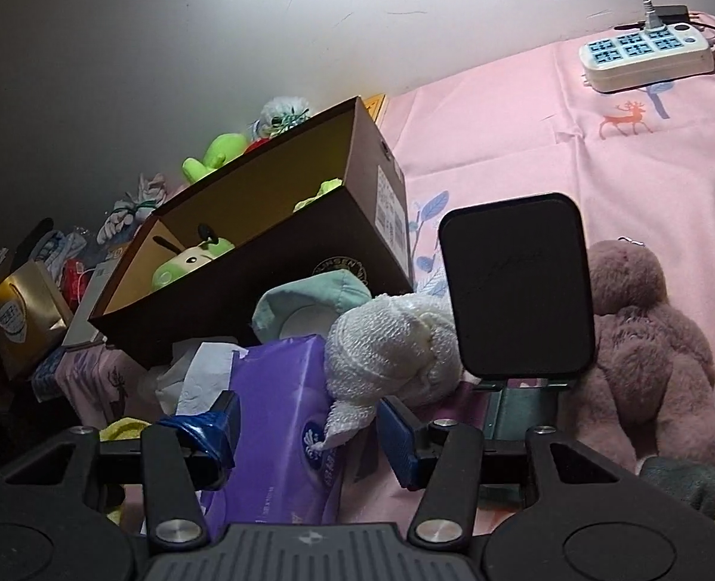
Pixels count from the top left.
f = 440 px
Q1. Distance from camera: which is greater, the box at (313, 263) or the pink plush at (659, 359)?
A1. box

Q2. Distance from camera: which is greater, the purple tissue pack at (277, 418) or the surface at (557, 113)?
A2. surface at (557, 113)

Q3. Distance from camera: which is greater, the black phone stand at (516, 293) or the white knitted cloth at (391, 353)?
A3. white knitted cloth

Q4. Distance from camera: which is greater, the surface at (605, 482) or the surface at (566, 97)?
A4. surface at (566, 97)

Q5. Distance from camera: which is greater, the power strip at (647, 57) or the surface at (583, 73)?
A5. surface at (583, 73)

